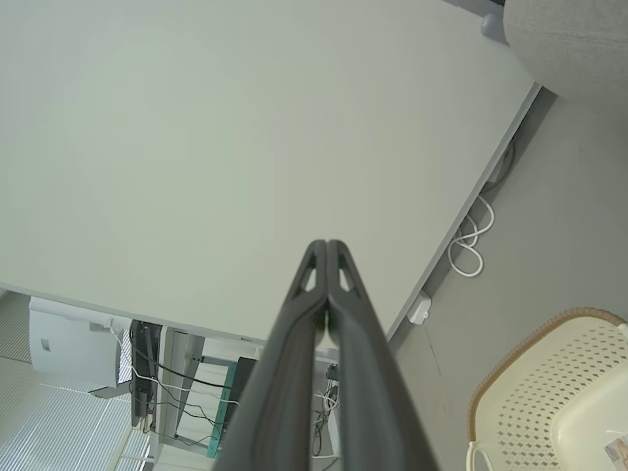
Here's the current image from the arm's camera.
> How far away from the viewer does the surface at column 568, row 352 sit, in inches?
approximately 16.2 inches
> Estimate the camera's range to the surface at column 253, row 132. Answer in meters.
approximately 0.682 meters
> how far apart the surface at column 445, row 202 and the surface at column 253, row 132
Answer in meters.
approximately 0.480 meters
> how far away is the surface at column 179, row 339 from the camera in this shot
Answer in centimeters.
approximately 108.6 centimeters
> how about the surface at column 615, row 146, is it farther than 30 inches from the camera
no
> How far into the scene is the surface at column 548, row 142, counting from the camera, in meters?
approximately 0.653 meters
